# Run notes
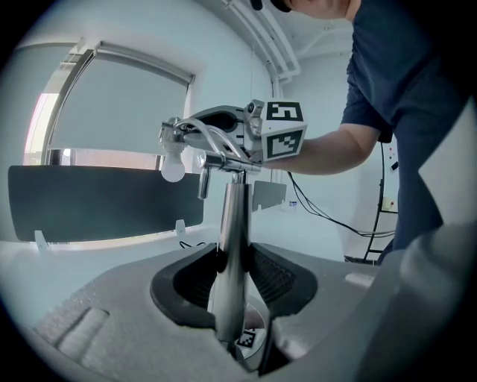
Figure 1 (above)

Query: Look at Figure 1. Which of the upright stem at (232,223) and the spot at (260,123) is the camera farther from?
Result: spot at (260,123)
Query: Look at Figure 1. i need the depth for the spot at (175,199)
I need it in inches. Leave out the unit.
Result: 16.3
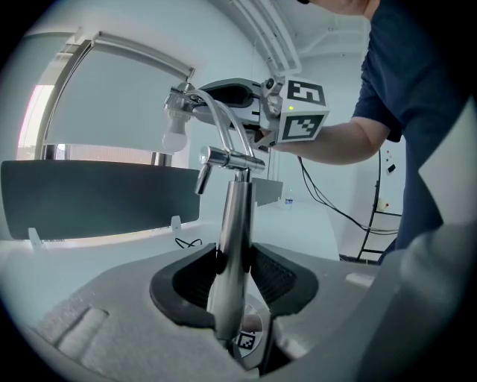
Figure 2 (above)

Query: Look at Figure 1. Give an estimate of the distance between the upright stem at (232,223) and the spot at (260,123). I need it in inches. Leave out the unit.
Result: 5.9
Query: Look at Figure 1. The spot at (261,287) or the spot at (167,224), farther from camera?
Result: spot at (167,224)
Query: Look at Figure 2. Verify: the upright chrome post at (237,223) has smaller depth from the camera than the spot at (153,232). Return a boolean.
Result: true
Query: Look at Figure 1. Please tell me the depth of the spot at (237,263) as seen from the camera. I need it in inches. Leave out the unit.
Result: 3.8
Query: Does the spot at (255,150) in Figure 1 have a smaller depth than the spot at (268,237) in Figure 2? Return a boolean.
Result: true
